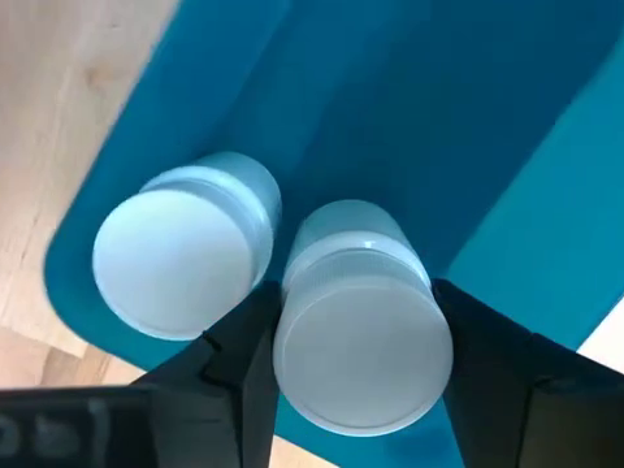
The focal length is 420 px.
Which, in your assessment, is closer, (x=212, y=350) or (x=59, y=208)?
(x=212, y=350)

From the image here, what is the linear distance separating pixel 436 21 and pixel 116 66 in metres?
0.116

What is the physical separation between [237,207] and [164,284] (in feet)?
0.080

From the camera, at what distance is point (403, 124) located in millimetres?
159

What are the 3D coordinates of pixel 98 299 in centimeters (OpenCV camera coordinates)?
(-5.3, 1.6, 10.6)

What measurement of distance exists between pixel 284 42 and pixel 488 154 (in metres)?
0.087

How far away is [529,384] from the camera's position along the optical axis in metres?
0.059

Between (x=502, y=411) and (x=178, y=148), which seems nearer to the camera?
(x=502, y=411)

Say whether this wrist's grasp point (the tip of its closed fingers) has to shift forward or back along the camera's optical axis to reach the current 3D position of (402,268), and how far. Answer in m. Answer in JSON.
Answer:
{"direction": "back", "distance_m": 0.018}

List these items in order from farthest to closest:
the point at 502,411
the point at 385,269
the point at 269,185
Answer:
the point at 269,185
the point at 385,269
the point at 502,411

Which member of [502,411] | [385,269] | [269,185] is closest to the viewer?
[502,411]

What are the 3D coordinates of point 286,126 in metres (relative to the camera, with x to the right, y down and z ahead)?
(-0.009, -0.040, 0.158)

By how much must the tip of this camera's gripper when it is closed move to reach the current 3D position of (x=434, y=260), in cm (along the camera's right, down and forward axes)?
(3.7, -0.7, 6.5)

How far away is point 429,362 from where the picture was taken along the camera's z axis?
85 mm

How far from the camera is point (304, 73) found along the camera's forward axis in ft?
0.502

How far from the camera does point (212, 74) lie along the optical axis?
15.1 cm

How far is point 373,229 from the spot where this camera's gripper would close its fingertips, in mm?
19

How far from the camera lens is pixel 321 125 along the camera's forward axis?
158mm

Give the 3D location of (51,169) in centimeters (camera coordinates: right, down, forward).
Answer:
(-9.9, -2.4, 16.2)

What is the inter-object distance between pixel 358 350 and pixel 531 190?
0.118 meters

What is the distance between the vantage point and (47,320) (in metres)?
0.180

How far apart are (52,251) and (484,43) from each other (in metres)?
0.152

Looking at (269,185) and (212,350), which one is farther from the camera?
(269,185)

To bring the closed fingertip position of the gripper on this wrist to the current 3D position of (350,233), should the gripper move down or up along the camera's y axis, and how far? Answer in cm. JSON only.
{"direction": "up", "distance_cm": 1.8}

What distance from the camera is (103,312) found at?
0.353 feet

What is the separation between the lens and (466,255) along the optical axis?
173 mm

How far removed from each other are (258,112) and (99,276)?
0.085 meters
